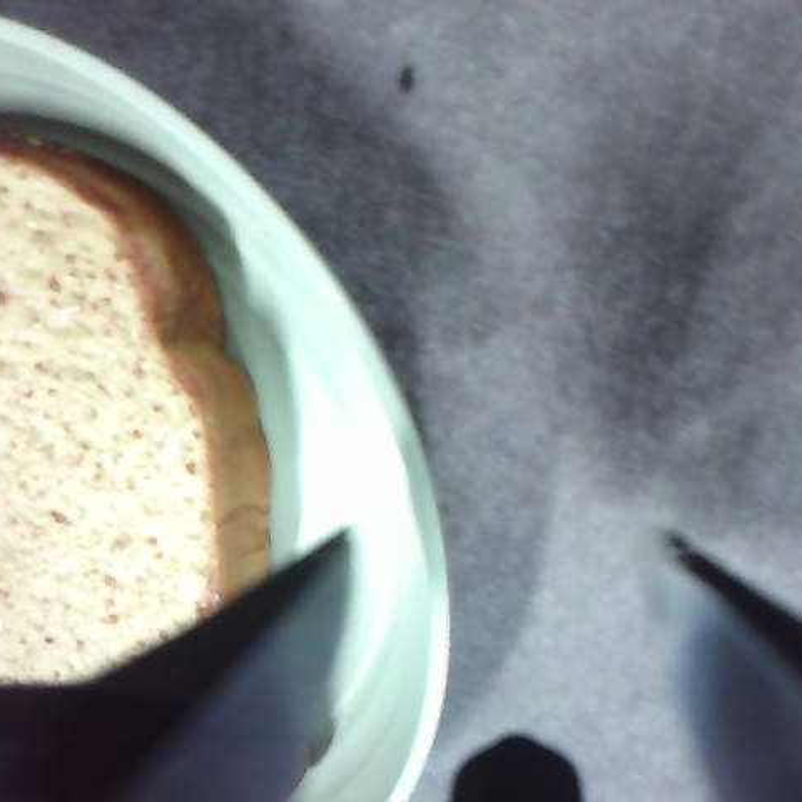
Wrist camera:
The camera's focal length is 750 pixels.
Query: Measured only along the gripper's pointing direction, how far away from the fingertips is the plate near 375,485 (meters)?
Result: 0.030 m or so.
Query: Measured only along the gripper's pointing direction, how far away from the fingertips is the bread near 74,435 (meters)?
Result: 0.033 m or so.
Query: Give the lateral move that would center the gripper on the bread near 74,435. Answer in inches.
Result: Best guess: 3.4 in left.
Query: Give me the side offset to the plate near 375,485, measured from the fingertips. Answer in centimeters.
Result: It's 2.7 cm left.
